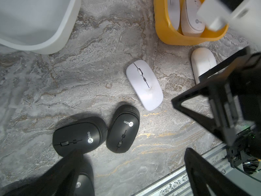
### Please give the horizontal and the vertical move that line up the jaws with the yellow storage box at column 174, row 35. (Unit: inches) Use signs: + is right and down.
+3.2, -3.4

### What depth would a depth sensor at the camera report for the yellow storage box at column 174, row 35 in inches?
8.6

